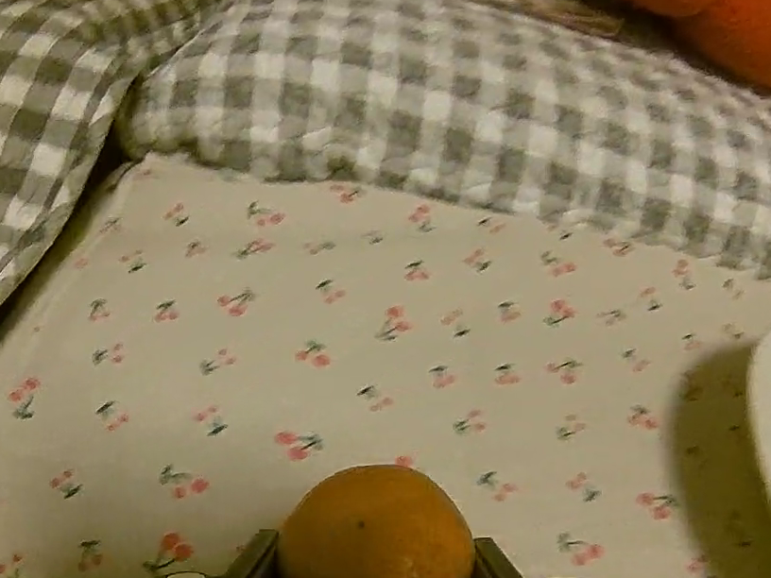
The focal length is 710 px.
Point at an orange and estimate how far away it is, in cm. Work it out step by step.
Location: (376, 550)
Opposite edges: (278, 566), (472, 566)
Apparent size = 472 - 278 = 194 px
Actual size ≈ 3.8 cm
Distance from the camera = focal length · actual size / apparent size = 710 · 3.8 / 194 = 13.9 cm
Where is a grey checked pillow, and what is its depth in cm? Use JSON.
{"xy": [318, 72], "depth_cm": 33.4}
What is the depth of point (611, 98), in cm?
36.6
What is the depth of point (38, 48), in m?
0.286
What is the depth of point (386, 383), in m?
0.288
